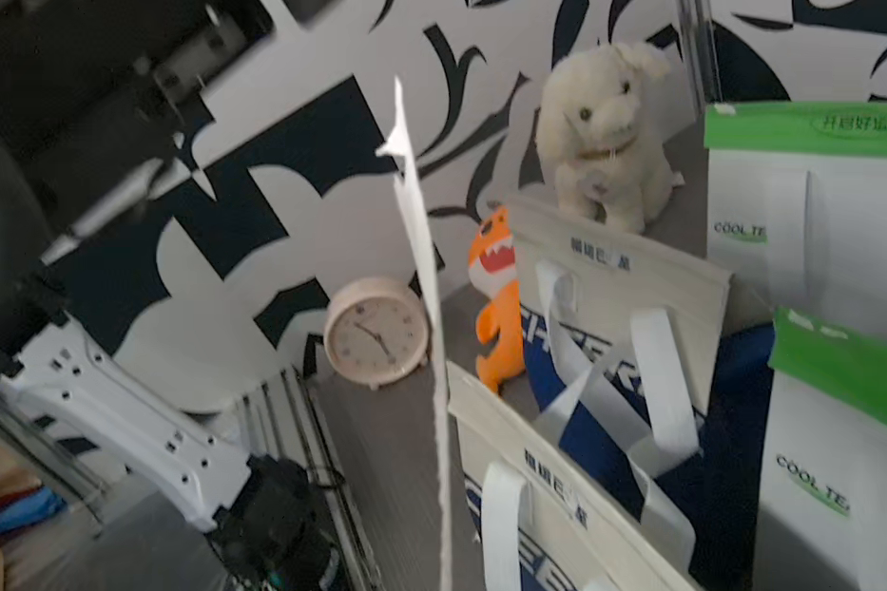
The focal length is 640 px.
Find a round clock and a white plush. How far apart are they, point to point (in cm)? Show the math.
Round clock: at (375, 335), depth ≈ 75.6 cm
White plush: at (608, 173), depth ≈ 74.3 cm
Difference in the image plane ≈ 32.7 cm
Depth difference = 75.6 − 74.3 = 1.3 cm
Total distance = √(difference in the image plane² + depth difference²) = √(32.7² + 1.3²) = 32.7 cm
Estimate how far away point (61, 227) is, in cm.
18.0
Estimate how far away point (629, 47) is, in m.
0.734
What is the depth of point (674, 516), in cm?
29.8
